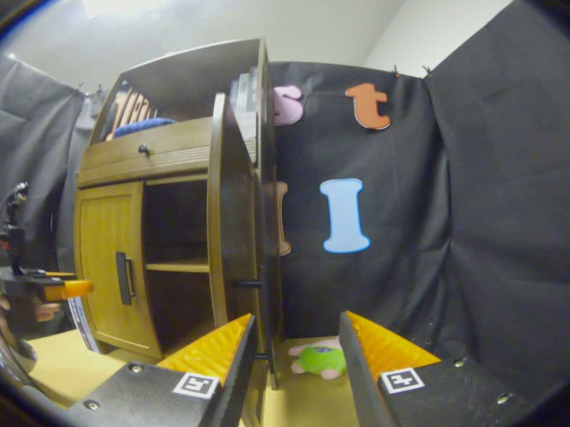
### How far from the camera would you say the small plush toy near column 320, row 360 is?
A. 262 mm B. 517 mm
B

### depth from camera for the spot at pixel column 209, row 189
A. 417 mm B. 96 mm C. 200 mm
C

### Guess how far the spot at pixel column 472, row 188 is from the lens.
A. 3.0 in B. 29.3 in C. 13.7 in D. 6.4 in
B

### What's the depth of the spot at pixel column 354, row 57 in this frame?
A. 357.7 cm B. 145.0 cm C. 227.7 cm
C

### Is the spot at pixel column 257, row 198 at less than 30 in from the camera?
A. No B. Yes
B

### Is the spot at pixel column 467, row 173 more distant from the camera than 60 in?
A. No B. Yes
A

